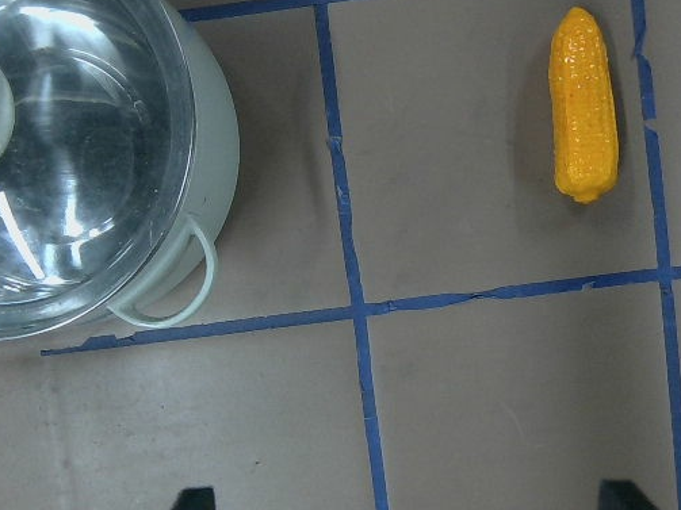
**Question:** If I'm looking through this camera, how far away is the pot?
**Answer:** 37.1 cm

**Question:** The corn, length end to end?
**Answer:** 13.9 cm

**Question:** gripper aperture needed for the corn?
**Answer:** 4.3 cm

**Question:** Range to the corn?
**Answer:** 43.8 cm

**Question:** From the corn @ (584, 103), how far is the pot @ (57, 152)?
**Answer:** 34.5 cm

